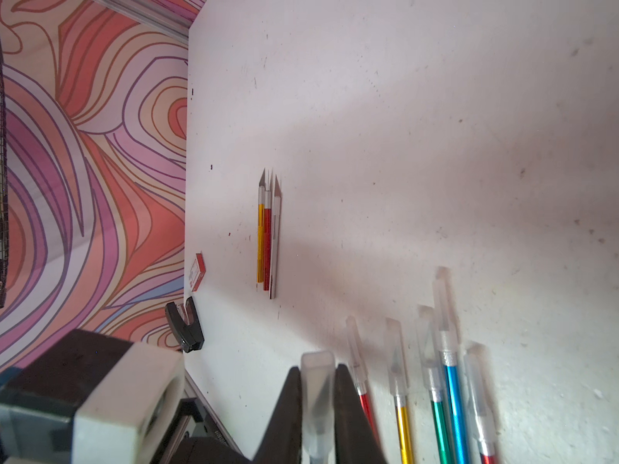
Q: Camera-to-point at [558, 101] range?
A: 12.5cm
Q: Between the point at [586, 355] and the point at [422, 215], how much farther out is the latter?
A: 6.1cm
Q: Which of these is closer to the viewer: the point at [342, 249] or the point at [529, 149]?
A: the point at [529, 149]
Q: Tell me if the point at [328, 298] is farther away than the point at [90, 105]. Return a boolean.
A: false
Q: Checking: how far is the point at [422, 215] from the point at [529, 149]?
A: 6.7cm
